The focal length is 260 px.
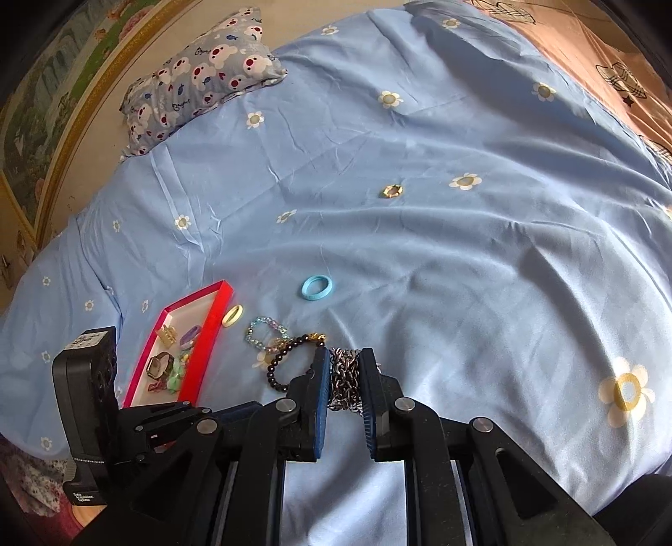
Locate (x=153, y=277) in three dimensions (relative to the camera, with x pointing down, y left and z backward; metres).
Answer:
(-0.032, 0.588, -0.649)

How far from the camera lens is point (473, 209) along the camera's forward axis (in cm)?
24.7

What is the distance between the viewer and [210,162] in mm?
549

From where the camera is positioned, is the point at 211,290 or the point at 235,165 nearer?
the point at 211,290

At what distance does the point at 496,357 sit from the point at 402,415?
4.41 inches

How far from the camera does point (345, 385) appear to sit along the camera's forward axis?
109 mm

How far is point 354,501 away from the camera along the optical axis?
0.12m

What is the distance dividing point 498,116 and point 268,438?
55.6cm

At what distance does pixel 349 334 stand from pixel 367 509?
0.15 metres

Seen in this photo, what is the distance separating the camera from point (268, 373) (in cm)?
24.3

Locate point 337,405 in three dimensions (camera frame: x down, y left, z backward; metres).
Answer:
(0.056, 0.002, -0.114)

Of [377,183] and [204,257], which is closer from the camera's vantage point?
[377,183]

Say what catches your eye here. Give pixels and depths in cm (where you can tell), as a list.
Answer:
- bunched silver chain [345, 378]
- red tray [210, 332]: 34.2 cm
- patterned pillow [202, 80]
- orange sheet [588, 46]

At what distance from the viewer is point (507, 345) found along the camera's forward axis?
0.474 feet

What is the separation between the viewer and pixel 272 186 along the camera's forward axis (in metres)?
0.54

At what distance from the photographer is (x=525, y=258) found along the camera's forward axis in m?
0.18

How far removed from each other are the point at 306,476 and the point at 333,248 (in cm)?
24.7
